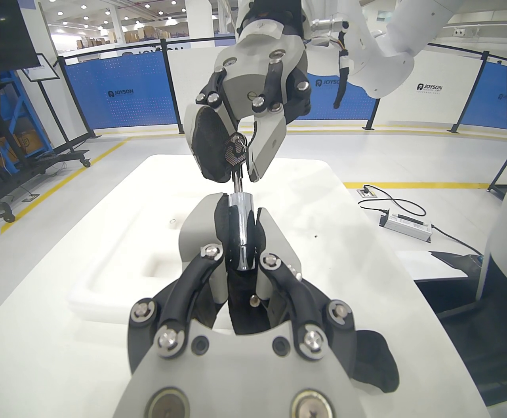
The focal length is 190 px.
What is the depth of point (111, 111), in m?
2.782
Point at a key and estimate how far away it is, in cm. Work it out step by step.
Location: (236, 151)
Endpoints: (236, 132), (236, 165)
Span in the image = 165 - 132 = 33 px
Real span ~ 2.4 cm
Distance from the camera = focal length * real span / span in the image = 190 * 2.4 / 33 = 13.8 cm
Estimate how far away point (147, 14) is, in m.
3.418
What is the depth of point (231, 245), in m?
0.110
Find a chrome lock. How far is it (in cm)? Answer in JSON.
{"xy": [240, 229], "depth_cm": 11.1}
